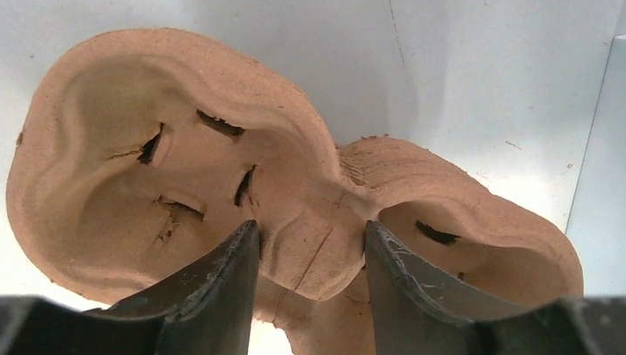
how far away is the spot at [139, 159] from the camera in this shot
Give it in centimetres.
15.0 centimetres.
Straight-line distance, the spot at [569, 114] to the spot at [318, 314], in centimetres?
22.0 centimetres.
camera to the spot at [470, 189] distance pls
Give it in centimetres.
14.0 centimetres.
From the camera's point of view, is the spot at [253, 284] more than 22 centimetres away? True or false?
False.
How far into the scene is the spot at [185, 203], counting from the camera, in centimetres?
15.7 centimetres.
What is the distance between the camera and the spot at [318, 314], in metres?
0.165 metres.
